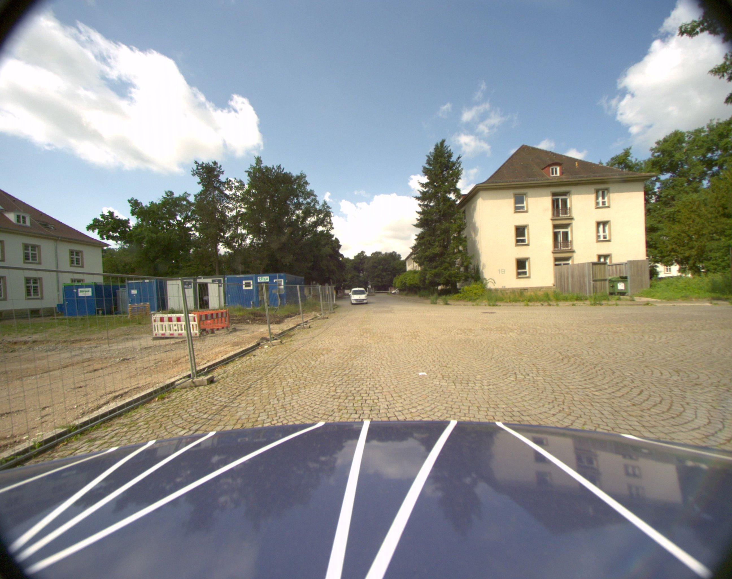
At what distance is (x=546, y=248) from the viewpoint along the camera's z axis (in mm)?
27300

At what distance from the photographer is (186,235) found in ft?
175

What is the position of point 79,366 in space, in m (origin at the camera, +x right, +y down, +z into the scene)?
(-9.19, 2.37, 8.20)

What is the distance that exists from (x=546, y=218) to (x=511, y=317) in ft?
70.0

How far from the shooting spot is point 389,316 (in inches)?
578

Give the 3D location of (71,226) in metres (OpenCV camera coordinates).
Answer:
(-39.78, -8.85, 34.51)

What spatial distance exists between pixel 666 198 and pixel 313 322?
2045 inches

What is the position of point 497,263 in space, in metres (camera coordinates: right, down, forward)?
(13.89, -3.09, 27.55)

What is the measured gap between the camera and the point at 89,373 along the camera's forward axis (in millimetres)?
7468

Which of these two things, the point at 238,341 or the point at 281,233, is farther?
the point at 281,233

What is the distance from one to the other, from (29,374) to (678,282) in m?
32.5

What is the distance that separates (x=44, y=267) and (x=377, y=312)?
132ft

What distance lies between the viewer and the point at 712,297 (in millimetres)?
14931

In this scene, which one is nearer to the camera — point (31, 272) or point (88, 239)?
point (31, 272)

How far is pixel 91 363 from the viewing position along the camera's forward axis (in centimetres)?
875

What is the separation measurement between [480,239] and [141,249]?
228 feet

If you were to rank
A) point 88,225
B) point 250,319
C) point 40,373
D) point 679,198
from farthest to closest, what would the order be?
point 88,225
point 679,198
point 250,319
point 40,373

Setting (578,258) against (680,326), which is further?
(578,258)

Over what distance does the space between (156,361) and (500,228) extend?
2982 cm

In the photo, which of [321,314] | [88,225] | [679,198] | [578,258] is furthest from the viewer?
[88,225]

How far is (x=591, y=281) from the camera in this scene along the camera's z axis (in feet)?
59.2

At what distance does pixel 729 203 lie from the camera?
22.6 m

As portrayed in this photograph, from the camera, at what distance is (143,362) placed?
8.33 m
